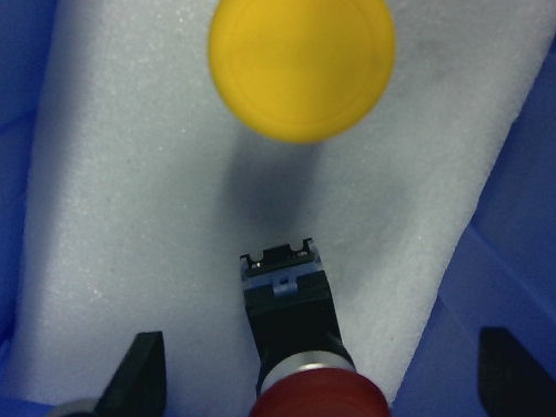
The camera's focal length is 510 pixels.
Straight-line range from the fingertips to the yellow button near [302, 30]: 10.2 centimeters.
